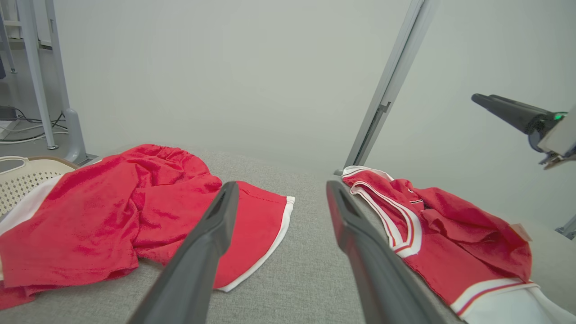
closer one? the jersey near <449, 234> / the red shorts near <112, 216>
the red shorts
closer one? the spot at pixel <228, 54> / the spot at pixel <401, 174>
the spot at pixel <228, 54>
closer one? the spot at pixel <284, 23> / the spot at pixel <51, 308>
the spot at pixel <51, 308>
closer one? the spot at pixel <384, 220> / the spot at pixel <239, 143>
the spot at pixel <384, 220>
